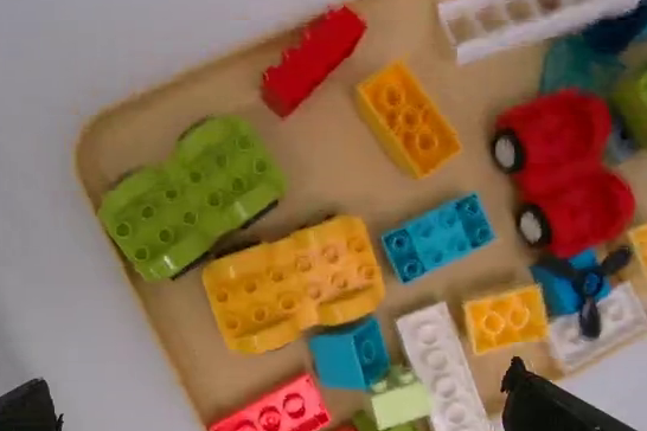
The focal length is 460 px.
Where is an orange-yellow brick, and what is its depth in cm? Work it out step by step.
Position in the image: (409, 121)
Edge pixels: (372, 75), (438, 167)
Size in the image = sqrt((438 - 372)^2 + (167 - 75)^2) = 113 px
True size: about 6.5 cm
Depth = focal length * true size / size in the image = 460 * 6.5 / 113 = 26.5 cm
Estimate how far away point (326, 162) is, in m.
0.284
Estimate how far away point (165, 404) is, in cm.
27.5
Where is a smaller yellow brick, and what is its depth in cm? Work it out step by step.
Position in the image: (505, 319)
Edge pixels: (465, 329), (545, 310)
Size in the image = sqrt((545 - 465)^2 + (329 - 310)^2) = 82 px
True size: about 5.0 cm
Depth = focal length * true size / size in the image = 460 * 5.0 / 82 = 28.0 cm
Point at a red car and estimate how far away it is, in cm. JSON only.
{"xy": [564, 171], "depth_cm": 27.2}
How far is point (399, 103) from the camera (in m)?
0.266
